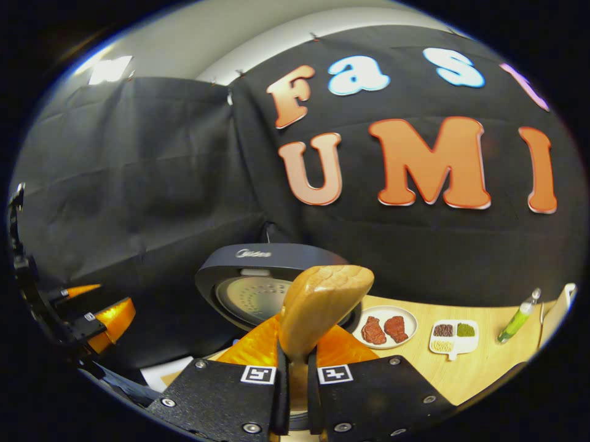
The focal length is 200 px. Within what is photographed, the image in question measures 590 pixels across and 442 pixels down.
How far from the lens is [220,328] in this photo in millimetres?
814

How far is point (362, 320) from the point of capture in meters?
0.529

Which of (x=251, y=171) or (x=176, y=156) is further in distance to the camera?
(x=251, y=171)

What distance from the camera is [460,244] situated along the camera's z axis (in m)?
0.473

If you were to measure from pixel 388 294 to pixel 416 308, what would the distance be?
0.169 m

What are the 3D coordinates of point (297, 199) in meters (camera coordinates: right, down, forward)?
(0.013, -0.112, 0.911)

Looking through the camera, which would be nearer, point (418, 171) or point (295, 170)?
point (418, 171)

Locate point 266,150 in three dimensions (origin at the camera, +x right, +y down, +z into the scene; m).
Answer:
(-0.144, -0.404, 0.928)

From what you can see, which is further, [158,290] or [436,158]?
[158,290]

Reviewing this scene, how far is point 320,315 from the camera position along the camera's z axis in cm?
7.6

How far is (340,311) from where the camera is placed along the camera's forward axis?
0.076 metres

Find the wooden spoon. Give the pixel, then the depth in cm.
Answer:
(321, 310), 7.5 cm

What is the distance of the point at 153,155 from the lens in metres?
0.629

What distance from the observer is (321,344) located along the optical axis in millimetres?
92

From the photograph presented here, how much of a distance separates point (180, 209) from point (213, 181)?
0.244 m

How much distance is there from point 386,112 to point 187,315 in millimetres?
1200

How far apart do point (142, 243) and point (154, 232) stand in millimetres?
73

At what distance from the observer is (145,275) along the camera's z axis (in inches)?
21.96
